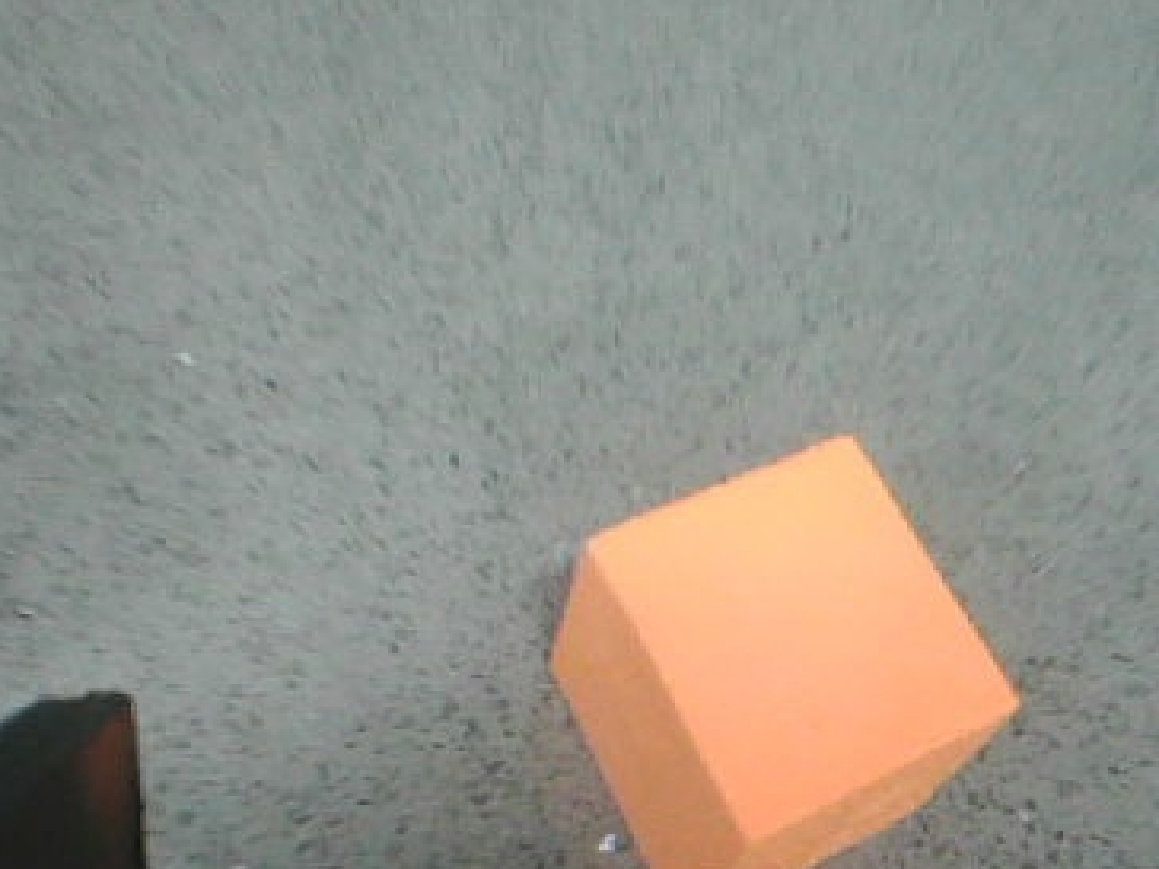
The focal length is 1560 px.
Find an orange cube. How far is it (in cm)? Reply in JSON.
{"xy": [772, 666], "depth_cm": 27.5}
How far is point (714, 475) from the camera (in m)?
0.366
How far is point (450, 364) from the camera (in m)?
0.370
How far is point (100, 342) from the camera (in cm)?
35.6
